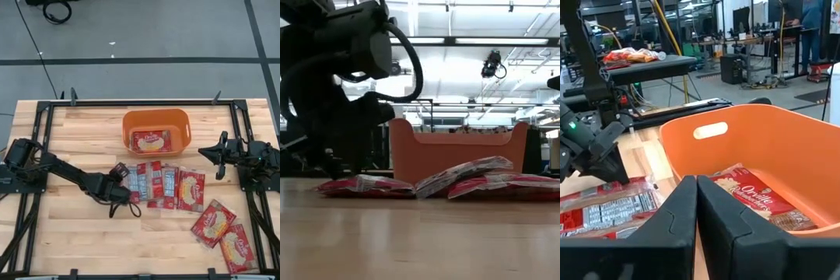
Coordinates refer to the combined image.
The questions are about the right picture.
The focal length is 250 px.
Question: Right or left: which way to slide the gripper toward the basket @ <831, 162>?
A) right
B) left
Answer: A

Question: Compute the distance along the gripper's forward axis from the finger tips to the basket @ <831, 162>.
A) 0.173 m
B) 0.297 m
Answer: A

